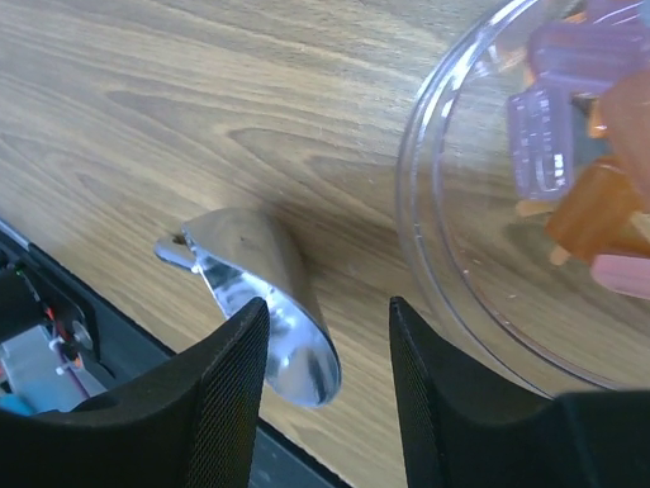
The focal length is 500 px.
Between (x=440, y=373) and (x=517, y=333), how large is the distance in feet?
0.298

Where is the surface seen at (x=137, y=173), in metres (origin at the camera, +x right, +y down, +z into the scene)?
(-0.107, -0.040, 0.287)

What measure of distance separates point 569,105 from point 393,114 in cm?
6.1

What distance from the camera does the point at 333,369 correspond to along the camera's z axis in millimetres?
141

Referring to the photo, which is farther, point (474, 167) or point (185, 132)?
point (185, 132)

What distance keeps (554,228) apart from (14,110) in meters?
0.386

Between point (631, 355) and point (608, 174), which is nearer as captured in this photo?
point (608, 174)

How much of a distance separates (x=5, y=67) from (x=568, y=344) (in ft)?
1.256

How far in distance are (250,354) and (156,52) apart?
0.558ft

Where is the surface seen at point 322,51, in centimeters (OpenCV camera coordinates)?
(-0.1, -6.6, 17.0)

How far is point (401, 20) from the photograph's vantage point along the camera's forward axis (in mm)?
147

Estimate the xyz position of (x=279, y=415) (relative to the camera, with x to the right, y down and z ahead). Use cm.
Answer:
(-2.7, 10.2, 29.8)

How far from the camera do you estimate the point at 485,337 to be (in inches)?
6.89

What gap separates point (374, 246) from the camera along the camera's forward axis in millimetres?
192

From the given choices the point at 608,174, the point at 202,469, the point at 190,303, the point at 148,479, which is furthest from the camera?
the point at 190,303

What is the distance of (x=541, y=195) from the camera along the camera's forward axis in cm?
12.8

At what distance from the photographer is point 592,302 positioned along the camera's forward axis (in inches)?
5.67

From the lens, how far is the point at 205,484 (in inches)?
3.26

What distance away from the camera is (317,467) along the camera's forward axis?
0.295 metres

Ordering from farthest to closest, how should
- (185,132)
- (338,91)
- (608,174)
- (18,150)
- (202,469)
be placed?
1. (18,150)
2. (185,132)
3. (338,91)
4. (608,174)
5. (202,469)

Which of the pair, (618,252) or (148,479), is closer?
(148,479)

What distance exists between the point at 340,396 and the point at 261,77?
155mm

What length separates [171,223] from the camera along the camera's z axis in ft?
0.939
